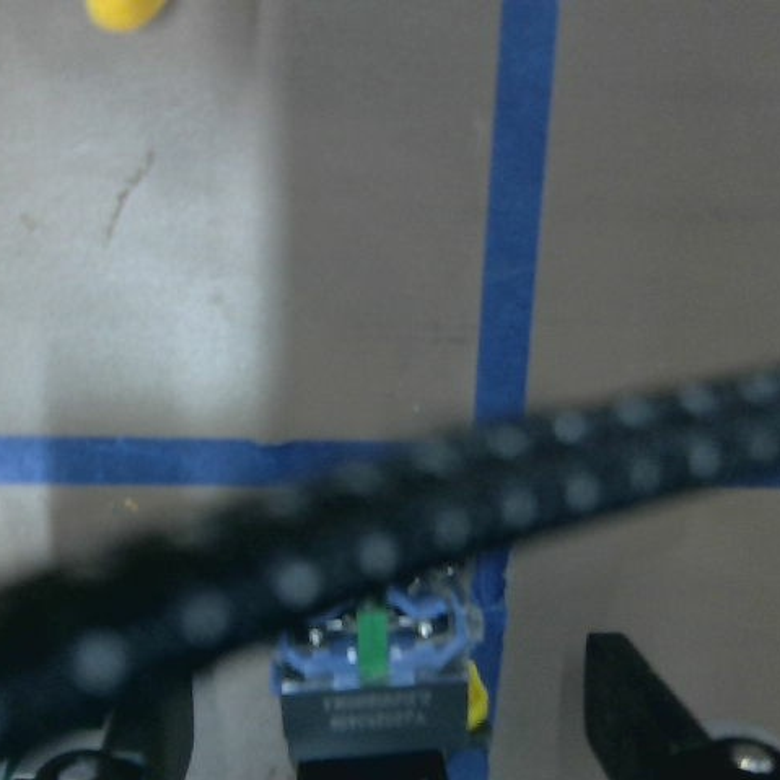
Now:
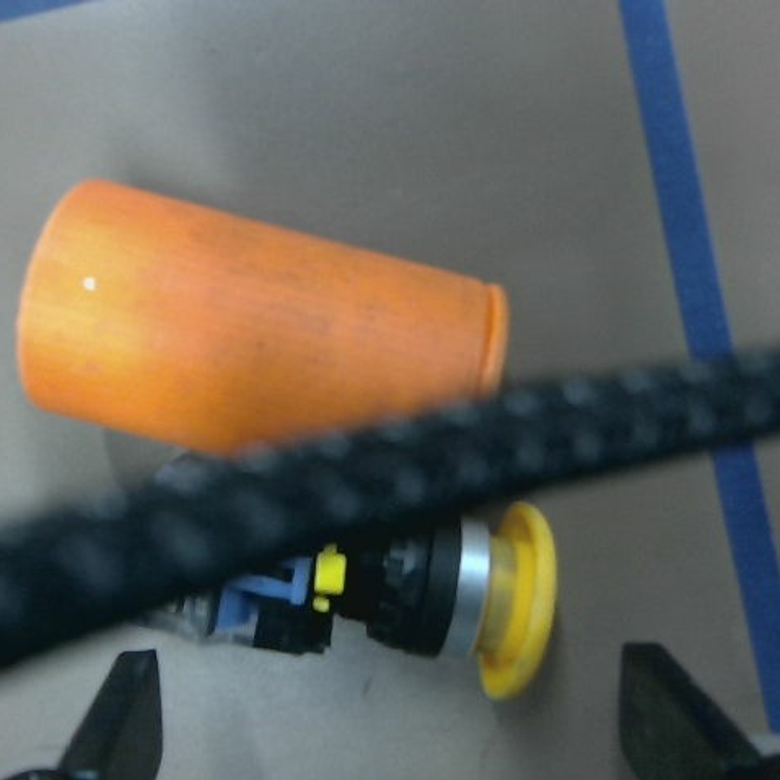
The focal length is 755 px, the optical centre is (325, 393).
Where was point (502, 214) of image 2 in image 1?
out of view
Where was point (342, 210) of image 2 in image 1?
out of view
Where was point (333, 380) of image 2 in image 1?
out of view
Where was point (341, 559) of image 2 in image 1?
moved
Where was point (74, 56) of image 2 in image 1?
out of view
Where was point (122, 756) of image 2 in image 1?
on the gripper
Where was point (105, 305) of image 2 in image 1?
out of view
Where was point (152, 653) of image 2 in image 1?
on the gripper
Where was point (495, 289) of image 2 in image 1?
out of view
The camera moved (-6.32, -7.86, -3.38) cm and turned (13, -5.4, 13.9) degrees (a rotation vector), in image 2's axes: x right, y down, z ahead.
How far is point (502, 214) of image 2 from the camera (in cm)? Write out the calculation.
Match in image 1: out of view, so can't triangulate
Depth by eye ~ 17.0 cm
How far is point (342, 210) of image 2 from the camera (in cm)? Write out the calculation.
Match in image 1: out of view, so can't triangulate
Depth by eye ~ 17.0 cm
